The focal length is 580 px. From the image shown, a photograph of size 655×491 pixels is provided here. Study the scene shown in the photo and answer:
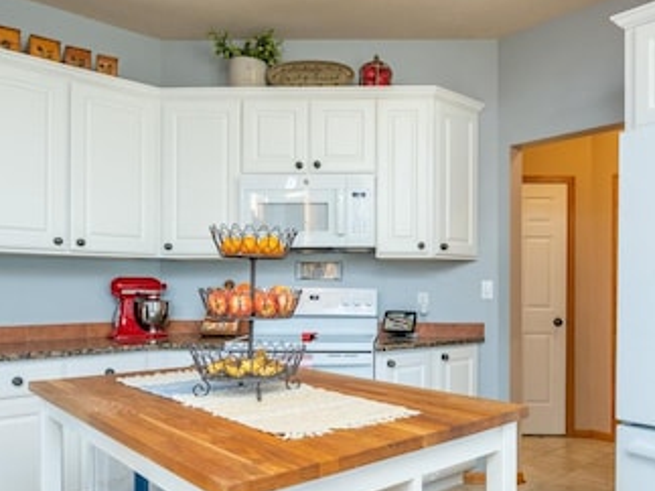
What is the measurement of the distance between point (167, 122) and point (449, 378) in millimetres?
2203

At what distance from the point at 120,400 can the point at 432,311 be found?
97.2 inches

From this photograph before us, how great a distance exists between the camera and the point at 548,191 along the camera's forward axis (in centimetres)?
472

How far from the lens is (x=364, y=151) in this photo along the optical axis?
11.2 ft

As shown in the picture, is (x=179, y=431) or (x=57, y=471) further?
(x=57, y=471)

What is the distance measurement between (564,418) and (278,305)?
12.7ft

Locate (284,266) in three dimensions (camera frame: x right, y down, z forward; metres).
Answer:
(-0.26, 0.15, 3.77)

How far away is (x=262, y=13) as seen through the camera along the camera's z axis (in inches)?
138

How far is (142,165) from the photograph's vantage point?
11.4 ft

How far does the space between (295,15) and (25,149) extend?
1610mm

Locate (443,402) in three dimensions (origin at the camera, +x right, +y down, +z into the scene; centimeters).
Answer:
(29, 40, 141)

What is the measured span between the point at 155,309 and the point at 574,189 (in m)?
3.39

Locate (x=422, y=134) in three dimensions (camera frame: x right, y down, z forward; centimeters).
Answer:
(56, -62, 337)

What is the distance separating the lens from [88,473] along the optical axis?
278cm

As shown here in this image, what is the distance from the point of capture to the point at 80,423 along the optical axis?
148 centimetres

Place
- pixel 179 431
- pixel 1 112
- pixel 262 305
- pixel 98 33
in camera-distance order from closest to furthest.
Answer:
1. pixel 179 431
2. pixel 262 305
3. pixel 1 112
4. pixel 98 33

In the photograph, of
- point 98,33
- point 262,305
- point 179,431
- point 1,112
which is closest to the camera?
point 179,431

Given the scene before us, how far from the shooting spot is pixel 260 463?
0.95 metres

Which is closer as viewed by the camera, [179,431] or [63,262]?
[179,431]

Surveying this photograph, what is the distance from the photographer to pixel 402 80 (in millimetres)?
3799

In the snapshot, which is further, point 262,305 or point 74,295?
point 74,295

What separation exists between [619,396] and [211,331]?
7.74 ft

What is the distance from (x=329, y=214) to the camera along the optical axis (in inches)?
134
